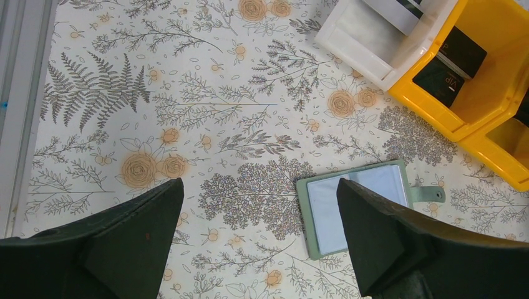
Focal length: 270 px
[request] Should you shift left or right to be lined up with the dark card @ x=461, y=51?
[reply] Right, as far as I can tell.
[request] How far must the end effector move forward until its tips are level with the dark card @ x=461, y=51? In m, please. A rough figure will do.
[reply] 0.30 m more.
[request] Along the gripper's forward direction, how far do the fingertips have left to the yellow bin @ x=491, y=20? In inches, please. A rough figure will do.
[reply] About 12 in.
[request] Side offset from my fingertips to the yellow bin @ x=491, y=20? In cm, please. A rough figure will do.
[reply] Around 32 cm right.
